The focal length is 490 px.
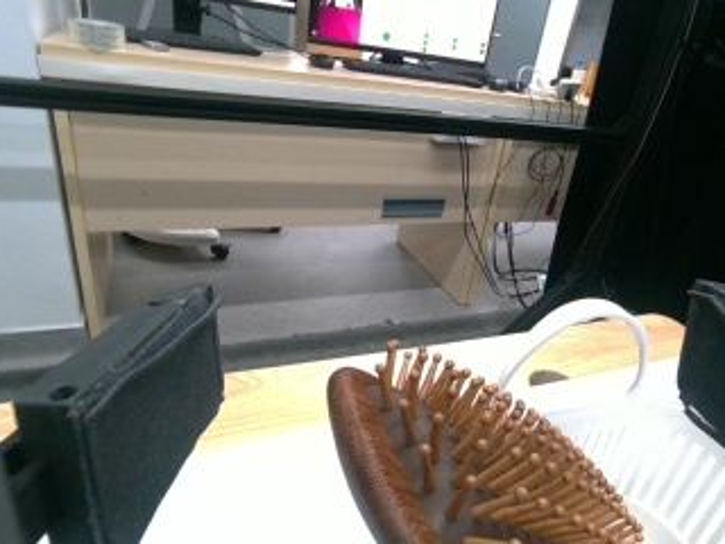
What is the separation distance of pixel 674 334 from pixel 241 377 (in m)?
0.454

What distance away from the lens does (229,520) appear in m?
0.270

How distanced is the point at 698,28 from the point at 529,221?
73.4 cm

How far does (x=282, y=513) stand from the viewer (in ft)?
0.906

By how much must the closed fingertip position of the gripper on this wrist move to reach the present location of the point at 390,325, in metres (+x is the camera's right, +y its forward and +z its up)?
(0.076, 1.478, -0.165)

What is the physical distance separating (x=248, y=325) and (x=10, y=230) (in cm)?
62.4

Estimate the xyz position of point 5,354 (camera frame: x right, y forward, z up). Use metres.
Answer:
(-0.857, 1.242, -0.200)

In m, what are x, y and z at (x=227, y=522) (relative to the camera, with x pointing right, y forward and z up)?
(-0.072, 0.268, -0.134)

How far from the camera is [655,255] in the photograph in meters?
1.358

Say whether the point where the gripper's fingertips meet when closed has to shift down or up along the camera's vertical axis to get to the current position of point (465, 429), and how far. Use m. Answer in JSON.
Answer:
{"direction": "down", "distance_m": 0.035}

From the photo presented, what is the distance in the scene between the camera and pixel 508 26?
3940 mm

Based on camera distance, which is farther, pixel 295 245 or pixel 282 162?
pixel 295 245

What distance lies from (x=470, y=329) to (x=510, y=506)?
5.055 ft

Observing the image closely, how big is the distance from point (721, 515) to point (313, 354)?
123.8cm

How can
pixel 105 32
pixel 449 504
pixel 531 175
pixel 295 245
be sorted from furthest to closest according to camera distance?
pixel 295 245 → pixel 531 175 → pixel 105 32 → pixel 449 504

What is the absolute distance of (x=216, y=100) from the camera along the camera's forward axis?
88.7 centimetres

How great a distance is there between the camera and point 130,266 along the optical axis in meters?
1.728

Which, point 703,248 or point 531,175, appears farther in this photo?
point 531,175

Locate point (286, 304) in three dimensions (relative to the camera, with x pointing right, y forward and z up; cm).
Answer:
(-24.5, 163.3, -10.8)

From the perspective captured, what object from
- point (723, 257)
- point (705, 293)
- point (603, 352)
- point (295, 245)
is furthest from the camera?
point (295, 245)

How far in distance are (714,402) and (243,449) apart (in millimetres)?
283

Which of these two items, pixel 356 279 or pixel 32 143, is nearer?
pixel 32 143

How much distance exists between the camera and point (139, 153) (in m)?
1.182

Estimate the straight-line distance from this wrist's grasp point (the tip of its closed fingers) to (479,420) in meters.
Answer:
0.039

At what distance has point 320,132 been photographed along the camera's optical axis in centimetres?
128.7

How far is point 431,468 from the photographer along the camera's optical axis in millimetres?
117

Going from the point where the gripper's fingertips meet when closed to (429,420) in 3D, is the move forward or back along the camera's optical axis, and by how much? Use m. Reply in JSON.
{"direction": "forward", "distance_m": 0.019}
